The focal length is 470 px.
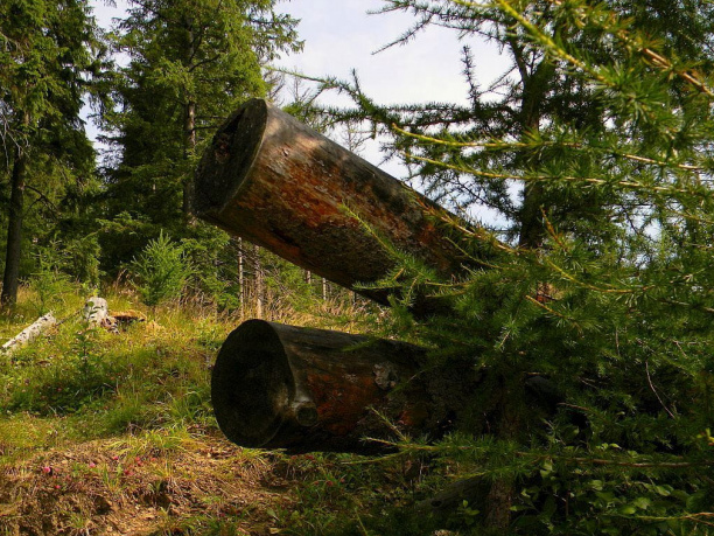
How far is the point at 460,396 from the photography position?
2.42 metres

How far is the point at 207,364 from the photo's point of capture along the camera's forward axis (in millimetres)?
5091

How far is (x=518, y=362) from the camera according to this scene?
1898 mm

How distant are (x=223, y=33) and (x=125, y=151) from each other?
5.88 meters

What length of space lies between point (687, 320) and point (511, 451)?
71cm

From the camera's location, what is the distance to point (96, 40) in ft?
38.0

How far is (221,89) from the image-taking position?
11104mm

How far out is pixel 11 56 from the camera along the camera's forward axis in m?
8.89

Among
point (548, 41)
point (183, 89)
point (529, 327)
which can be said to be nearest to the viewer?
point (548, 41)

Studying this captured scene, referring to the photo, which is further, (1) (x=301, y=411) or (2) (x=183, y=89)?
(2) (x=183, y=89)

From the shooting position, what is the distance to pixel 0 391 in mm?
5143

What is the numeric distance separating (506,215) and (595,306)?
124cm

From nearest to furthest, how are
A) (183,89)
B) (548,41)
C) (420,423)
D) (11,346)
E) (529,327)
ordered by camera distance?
(548,41), (529,327), (420,423), (11,346), (183,89)

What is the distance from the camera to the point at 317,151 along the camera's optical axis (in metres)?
2.05

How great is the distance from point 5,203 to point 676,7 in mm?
12039

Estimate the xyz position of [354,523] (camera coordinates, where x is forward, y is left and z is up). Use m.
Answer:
(2.34, 0.01, -1.26)

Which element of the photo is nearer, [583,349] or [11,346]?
[583,349]

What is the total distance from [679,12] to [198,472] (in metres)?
4.07

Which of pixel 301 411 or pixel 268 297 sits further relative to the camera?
pixel 268 297

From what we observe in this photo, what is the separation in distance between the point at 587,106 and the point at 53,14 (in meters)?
11.3

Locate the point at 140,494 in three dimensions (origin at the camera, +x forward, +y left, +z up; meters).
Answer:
(3.26, 1.49, -1.56)

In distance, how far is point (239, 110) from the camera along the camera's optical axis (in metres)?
2.20

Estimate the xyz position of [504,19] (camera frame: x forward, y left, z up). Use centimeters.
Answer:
(213, -66, 112)
